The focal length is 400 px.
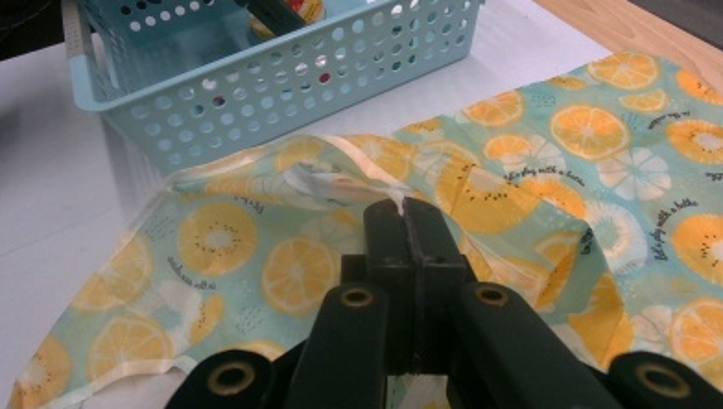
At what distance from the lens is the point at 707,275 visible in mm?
217

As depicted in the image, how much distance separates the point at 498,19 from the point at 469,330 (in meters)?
0.375

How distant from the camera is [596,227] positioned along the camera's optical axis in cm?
24.1

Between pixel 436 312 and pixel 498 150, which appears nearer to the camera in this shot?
pixel 436 312

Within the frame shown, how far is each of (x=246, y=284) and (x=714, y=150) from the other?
0.310 meters

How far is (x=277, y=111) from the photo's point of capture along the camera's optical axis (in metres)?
0.289

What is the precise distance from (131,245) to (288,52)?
0.154 metres

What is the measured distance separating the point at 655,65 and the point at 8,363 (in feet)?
1.592

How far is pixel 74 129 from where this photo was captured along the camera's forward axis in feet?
1.124

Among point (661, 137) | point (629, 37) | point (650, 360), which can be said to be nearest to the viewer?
point (650, 360)

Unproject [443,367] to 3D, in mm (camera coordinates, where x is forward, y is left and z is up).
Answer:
(82, -17, -34)

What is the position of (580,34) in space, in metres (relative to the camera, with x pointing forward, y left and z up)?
(0.348, -0.190, 0.149)

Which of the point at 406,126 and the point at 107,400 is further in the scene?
the point at 406,126

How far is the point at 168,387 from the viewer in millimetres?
216

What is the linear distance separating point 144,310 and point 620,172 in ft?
1.023

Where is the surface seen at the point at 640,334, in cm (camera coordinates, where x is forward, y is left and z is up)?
(20.4, -14.4, -6.7)

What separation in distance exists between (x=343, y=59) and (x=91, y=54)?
173mm

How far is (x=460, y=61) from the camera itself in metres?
0.341

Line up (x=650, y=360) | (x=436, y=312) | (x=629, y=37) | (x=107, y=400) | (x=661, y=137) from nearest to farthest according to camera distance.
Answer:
1. (x=650, y=360)
2. (x=436, y=312)
3. (x=107, y=400)
4. (x=661, y=137)
5. (x=629, y=37)

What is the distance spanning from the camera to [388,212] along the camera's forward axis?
0.120 metres

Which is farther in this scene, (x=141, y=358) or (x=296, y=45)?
(x=296, y=45)

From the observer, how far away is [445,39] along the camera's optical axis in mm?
312

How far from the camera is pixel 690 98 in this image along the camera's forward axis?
0.939 feet
